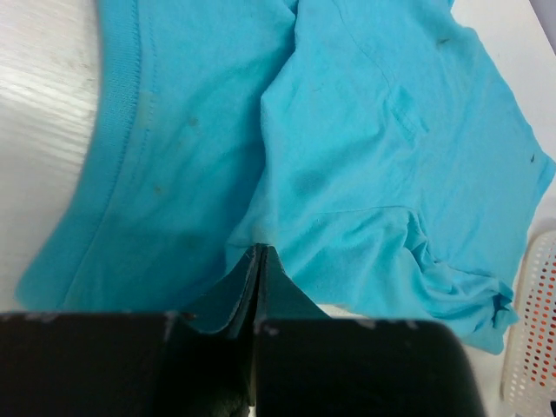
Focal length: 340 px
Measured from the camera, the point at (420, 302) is 329 mm away.
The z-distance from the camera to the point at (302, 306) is 82 mm.
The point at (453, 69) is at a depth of 310 mm.
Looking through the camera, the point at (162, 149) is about 160 mm away.
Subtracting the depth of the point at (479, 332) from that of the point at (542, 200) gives 112 mm.
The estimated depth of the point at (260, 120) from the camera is 189 mm.
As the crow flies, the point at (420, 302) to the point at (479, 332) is 172 mm.
